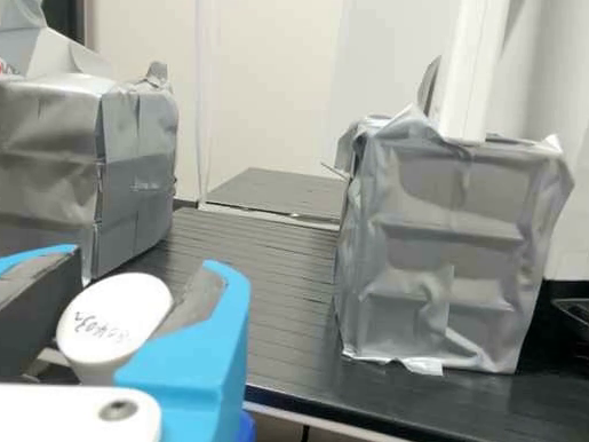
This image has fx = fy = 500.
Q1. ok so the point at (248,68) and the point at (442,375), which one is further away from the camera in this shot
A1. The point at (248,68) is farther.

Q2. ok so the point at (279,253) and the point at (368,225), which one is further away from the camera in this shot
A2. The point at (279,253) is farther.

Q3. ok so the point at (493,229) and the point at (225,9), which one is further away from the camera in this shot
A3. The point at (225,9) is farther.

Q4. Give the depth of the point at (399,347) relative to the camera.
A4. Roughly 25.0 centimeters.

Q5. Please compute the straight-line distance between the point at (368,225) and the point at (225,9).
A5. About 95.5 centimeters apart.

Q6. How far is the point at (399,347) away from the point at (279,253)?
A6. approx 15.7 centimeters

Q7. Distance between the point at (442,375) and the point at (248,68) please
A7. ~94.0 centimeters

